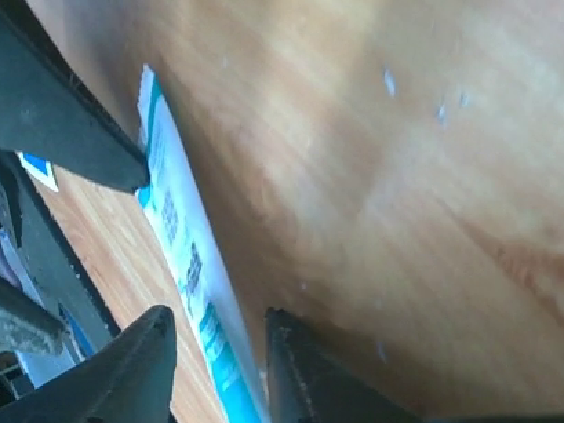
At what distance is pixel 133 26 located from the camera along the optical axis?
6.45 inches

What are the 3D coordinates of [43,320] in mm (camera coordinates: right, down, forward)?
(-59, 27, 140)

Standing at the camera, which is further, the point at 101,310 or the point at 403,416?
the point at 101,310

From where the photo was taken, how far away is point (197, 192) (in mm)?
164

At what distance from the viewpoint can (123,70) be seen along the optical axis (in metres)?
0.18

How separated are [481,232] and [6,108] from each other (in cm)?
14.5

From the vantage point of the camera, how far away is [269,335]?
5.49 inches

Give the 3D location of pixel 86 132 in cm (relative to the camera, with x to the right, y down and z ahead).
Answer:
(-5.9, -2.4, 17.6)

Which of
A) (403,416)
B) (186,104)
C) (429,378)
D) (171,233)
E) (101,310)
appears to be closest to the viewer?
(403,416)

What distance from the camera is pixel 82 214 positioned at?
0.28 metres

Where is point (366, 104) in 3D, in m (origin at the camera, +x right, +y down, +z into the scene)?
(0.014, -0.018, 0.101)

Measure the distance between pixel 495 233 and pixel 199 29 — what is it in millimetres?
83

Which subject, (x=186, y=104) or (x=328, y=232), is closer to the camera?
(x=328, y=232)

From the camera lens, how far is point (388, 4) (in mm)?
91

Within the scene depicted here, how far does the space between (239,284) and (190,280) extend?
18 mm

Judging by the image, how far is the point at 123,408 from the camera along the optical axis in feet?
0.28

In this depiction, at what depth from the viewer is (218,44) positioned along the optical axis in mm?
132

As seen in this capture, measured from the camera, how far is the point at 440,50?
8.6cm

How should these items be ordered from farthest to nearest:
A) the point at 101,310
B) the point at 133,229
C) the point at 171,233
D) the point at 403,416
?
the point at 101,310 → the point at 133,229 → the point at 171,233 → the point at 403,416

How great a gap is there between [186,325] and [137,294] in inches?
1.92

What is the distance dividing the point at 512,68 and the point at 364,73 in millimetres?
27

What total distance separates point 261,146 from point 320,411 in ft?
0.22
